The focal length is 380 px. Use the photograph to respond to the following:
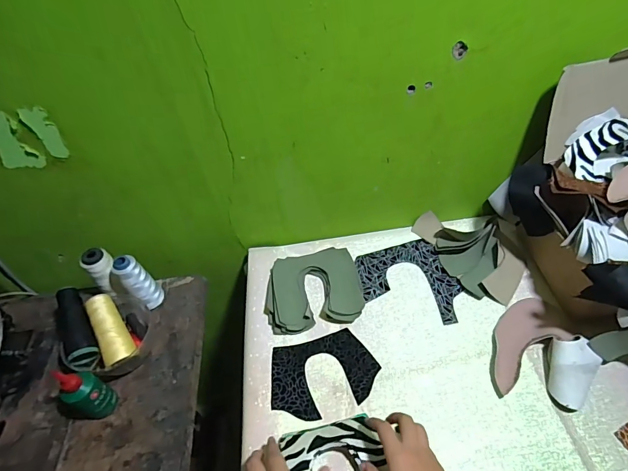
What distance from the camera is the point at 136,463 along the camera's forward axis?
534mm

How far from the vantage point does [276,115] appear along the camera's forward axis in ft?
1.80

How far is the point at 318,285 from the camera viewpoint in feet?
2.18

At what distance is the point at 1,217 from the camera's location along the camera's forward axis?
2.120 ft

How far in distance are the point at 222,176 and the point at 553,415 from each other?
587 mm

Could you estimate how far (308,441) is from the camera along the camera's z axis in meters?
0.50

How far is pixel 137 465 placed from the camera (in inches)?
20.98

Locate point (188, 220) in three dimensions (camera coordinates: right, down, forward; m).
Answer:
(-0.211, -0.025, 0.683)

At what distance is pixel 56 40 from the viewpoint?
469 millimetres

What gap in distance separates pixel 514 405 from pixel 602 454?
4.46 inches

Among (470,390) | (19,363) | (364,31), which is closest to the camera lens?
(364,31)

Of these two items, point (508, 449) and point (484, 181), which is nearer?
point (508, 449)

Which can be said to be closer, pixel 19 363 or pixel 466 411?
pixel 466 411

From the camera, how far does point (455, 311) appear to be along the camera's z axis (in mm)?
613

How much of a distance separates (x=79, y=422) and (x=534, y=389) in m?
0.64

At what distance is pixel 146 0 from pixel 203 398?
0.95 meters

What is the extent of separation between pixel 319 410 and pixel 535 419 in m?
0.30

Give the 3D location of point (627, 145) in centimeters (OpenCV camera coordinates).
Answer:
(49.7, -14.3, 56.3)

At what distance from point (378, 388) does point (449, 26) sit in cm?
49.9

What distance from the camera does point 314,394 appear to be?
561 mm

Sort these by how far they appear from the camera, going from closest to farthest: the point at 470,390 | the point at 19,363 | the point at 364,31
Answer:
the point at 364,31
the point at 470,390
the point at 19,363

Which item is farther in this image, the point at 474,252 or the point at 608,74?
the point at 474,252

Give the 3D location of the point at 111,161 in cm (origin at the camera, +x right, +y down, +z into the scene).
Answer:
(-28.7, -10.6, 58.6)
